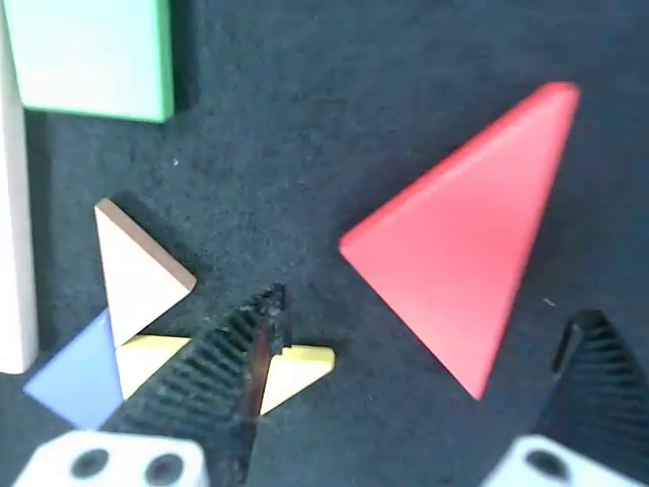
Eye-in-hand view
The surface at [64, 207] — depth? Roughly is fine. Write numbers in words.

fourteen centimetres

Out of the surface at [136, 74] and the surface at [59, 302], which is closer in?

the surface at [136, 74]

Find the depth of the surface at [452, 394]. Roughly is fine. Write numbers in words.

sixteen centimetres

